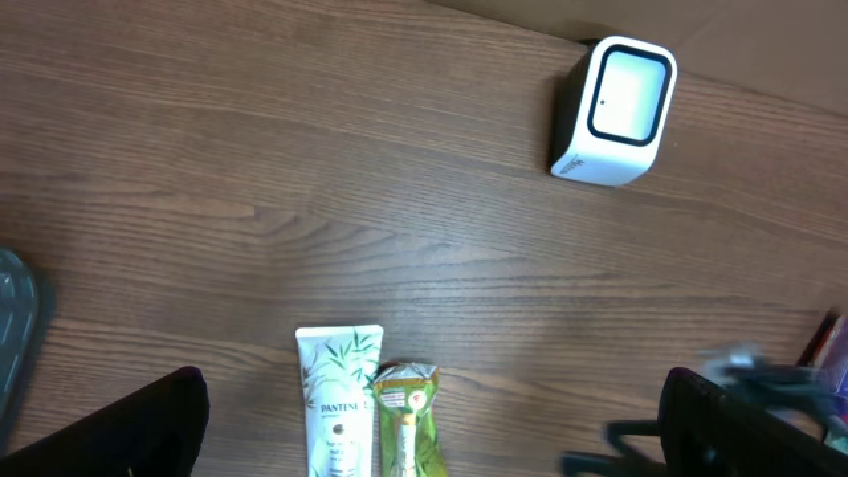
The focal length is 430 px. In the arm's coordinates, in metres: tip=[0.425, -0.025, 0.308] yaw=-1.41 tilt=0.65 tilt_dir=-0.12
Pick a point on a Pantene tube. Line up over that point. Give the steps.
Pantene tube: pixel (339, 350)
Where the gripper would land: (355, 328)
Gap right in the picture ≈ -0.012 m
Gap up in the picture ≈ -0.018 m
Picture right, in the arm's axes = (cos(yaw), sin(yaw)) = (cos(-1.41), sin(-1.41)) = (0.160, -0.987)
Picture up, in the arm's axes = (-sin(yaw), cos(yaw)) = (0.987, 0.160)
Move = gap right × picture right + gap up × picture up = -0.012 × (0.160, -0.987) + (-0.018) × (0.987, 0.160) = (-0.020, 0.009) m
New position = tip + move = (0.425, -0.025) + (-0.020, 0.009) = (0.405, -0.016) m
Length of the move = √((-0.020)² + 0.009²) = 0.022 m
Lined up to begin with (within 0.02 m)? 0.022 ≥ 0.02, so no
